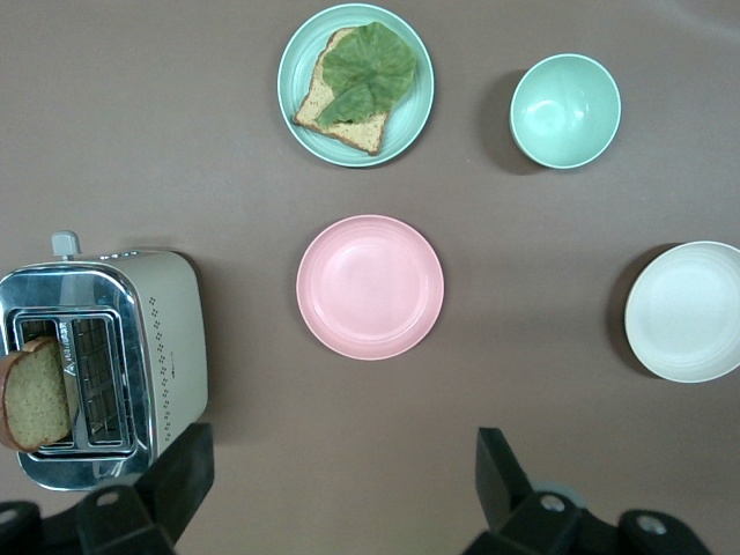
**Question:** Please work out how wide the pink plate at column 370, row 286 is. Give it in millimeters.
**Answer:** 203

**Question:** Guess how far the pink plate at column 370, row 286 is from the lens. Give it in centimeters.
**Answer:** 62.6

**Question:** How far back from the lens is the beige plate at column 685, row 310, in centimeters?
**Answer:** 61.3

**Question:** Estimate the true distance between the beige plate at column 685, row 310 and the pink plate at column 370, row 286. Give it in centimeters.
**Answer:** 43.6

